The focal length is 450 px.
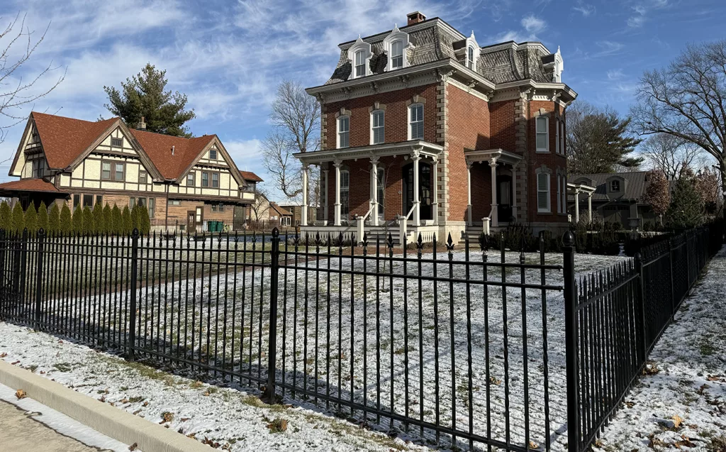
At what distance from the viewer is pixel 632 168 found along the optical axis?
6241cm

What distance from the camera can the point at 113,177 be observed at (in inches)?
1492

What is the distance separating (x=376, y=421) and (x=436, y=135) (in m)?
19.0

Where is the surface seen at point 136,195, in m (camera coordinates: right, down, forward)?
(-19.55, -2.63, 39.16)

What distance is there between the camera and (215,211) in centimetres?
4541

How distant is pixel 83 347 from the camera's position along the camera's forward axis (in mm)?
6621

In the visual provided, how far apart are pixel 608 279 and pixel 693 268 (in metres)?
8.55

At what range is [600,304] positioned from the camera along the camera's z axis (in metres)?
3.81

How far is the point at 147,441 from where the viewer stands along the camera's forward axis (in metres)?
3.78

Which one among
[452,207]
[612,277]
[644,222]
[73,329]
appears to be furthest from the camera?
[644,222]

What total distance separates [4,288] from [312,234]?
15.2 meters

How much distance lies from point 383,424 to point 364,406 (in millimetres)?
285

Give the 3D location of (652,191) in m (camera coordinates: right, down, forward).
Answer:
(27.93, -3.35, 43.75)

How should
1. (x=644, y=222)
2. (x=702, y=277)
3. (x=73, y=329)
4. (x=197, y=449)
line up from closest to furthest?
(x=197, y=449) → (x=73, y=329) → (x=702, y=277) → (x=644, y=222)

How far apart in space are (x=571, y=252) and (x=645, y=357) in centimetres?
323

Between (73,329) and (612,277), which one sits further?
(73,329)

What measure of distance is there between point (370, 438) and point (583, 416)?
64.4 inches

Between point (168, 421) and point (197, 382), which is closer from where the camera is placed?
point (168, 421)

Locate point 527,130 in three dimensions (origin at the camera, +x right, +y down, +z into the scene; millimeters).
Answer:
(8635, -4977, 23766)

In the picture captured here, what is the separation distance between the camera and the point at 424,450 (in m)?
3.53

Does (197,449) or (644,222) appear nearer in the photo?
(197,449)

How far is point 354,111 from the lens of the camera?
24656mm

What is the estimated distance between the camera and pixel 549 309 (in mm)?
7508
